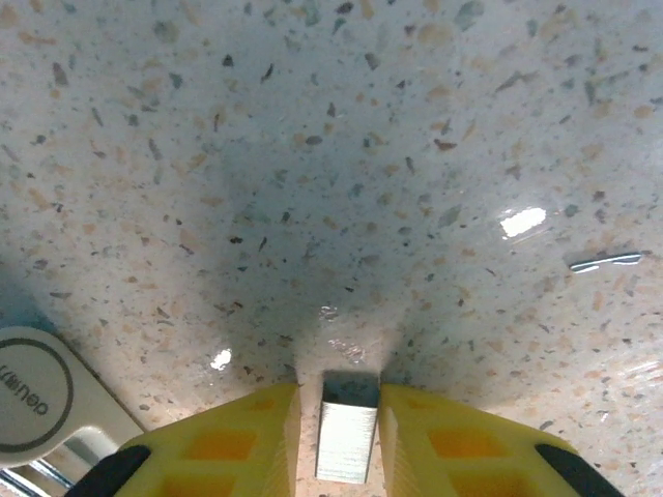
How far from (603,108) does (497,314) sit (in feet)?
0.132

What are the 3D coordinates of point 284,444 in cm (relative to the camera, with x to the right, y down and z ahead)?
(-0.8, 3.3, 6.9)

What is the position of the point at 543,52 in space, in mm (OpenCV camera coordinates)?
(31, -30, 59)

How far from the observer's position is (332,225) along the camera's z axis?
2.88 inches

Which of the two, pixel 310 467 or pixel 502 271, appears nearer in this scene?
pixel 502 271

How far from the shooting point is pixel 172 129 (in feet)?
0.219

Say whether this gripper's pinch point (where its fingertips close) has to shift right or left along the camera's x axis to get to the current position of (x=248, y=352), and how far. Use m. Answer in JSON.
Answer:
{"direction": "left", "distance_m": 0.020}

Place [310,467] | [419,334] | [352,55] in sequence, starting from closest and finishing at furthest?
[352,55], [419,334], [310,467]

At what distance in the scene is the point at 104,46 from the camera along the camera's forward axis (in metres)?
0.061

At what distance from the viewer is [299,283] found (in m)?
0.079

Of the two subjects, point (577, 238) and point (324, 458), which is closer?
point (577, 238)

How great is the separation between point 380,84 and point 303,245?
31 millimetres

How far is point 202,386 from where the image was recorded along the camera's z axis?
9.3cm

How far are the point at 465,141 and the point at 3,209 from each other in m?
0.084

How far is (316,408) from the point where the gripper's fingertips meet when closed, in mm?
6

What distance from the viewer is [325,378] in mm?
90

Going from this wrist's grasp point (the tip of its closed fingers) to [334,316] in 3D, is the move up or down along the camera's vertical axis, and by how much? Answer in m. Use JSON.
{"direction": "up", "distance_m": 0.022}

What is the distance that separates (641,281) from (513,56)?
0.049 metres

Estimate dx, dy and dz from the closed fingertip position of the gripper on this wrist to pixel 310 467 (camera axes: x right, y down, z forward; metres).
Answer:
(-0.007, 0.021, 0.011)

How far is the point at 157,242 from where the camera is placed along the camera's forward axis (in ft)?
0.251

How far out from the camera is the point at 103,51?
0.062 metres

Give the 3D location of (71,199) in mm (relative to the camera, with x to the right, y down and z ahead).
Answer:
(-48, -10, 73)

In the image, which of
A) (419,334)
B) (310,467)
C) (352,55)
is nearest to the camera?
(352,55)

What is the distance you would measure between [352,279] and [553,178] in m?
0.039

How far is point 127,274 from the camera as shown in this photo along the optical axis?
0.262 feet
